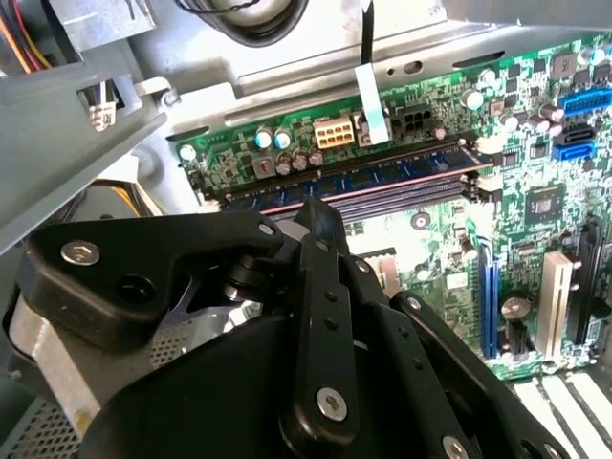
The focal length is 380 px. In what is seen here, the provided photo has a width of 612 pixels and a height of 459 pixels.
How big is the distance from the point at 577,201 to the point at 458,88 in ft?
0.340

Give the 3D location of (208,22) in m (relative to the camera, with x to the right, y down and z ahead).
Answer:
(-0.045, -0.098, 0.177)

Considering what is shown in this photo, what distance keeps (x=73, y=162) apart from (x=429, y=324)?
12.6cm

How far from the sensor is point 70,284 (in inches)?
2.47

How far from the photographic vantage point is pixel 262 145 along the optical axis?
19.2 cm

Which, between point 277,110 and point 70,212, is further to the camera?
point 70,212

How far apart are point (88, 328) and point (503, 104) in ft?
0.657

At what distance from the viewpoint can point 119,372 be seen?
0.064 meters

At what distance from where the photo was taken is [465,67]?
0.621ft

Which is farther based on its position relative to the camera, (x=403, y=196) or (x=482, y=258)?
(x=482, y=258)

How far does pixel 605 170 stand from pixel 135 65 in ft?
0.838

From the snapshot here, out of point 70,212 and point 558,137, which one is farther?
point 70,212

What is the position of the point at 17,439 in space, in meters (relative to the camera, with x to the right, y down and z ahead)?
(-0.135, 0.099, 0.176)

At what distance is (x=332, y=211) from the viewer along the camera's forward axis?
15.2 cm

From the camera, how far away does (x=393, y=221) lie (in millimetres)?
225

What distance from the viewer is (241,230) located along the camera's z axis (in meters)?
0.104

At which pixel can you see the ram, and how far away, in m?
[363,172], 0.189 m

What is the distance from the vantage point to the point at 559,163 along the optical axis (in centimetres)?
20.7
